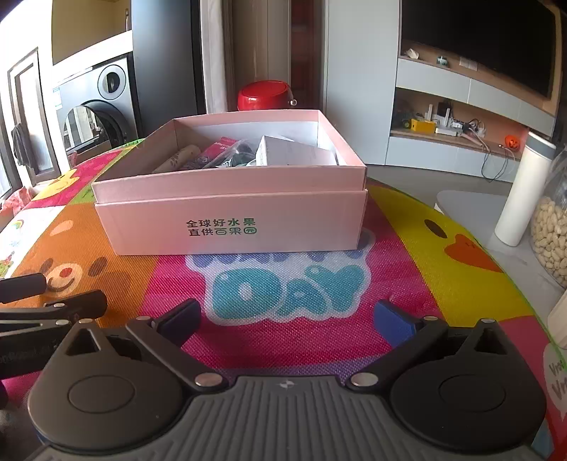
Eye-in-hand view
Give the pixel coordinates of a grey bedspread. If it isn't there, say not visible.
not visible
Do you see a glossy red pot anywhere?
Yes
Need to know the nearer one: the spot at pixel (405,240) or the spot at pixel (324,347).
The spot at pixel (324,347)
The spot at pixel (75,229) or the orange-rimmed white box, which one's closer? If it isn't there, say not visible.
not visible
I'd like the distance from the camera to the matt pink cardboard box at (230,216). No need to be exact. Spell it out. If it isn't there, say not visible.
Seventeen centimetres
